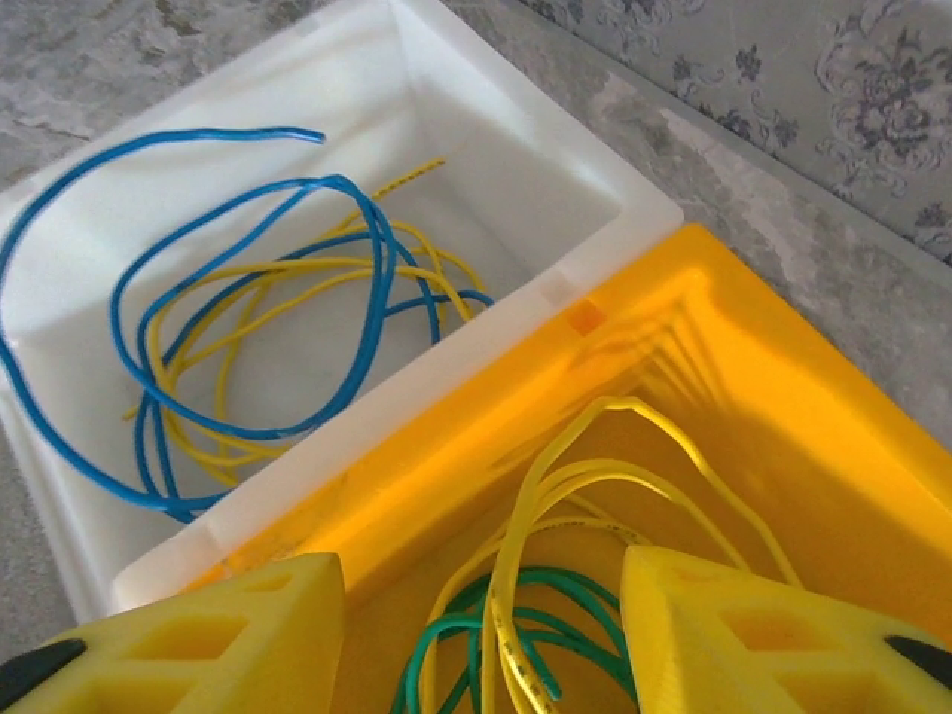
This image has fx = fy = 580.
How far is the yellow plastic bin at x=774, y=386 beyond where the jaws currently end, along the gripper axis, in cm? 3.9
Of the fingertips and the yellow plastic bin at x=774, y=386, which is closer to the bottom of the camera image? the fingertips
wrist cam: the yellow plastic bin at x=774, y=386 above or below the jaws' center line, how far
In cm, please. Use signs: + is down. -1.4
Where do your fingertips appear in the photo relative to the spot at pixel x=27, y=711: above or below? above
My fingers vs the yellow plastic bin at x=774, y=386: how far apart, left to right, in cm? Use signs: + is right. 6.2
